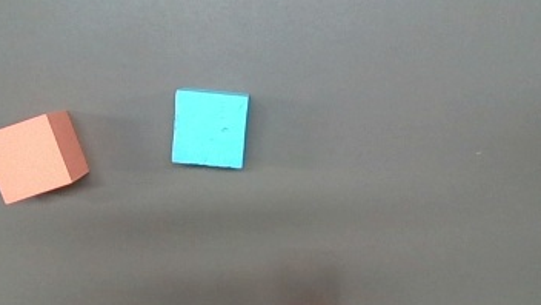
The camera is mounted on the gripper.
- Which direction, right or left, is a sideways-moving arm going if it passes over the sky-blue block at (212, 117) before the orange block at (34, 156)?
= left
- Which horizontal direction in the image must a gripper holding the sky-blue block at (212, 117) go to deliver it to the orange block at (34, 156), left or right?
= left
